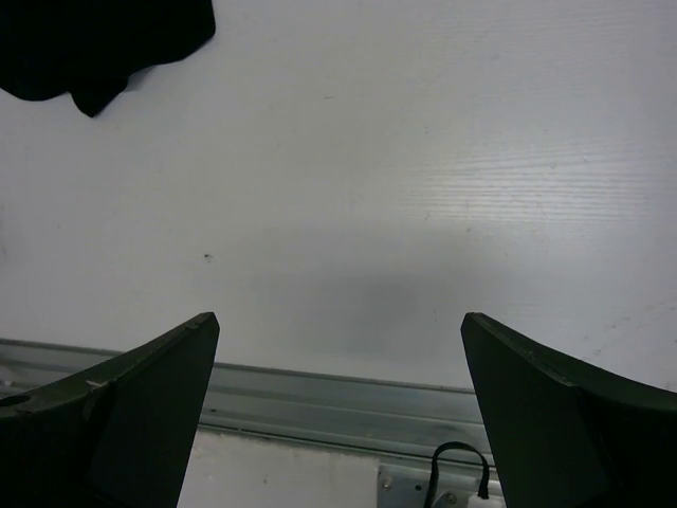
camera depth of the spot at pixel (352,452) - 41.9 centimetres
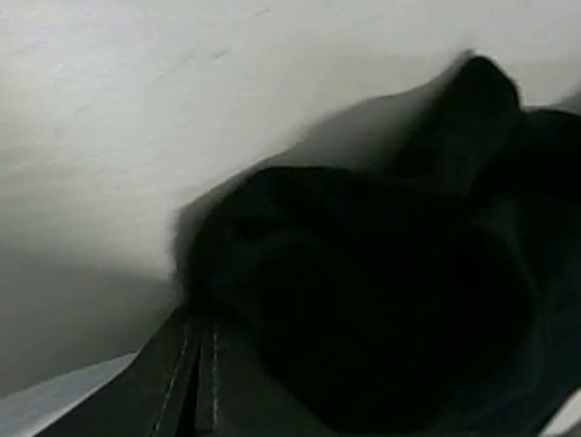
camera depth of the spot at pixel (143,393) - 9.6 centimetres
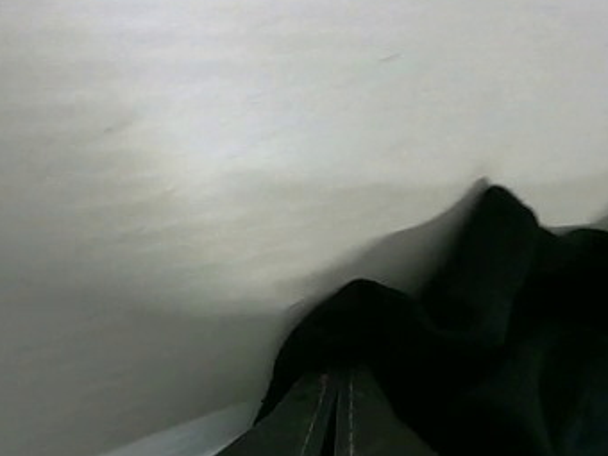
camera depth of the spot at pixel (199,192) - 11.0 centimetres
